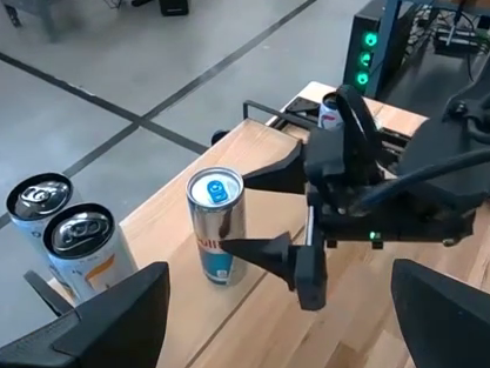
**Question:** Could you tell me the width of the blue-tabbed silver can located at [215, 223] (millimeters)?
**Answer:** approx. 48 millimeters

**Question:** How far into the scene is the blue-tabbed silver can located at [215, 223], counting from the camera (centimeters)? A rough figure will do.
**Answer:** approx. 34 centimeters

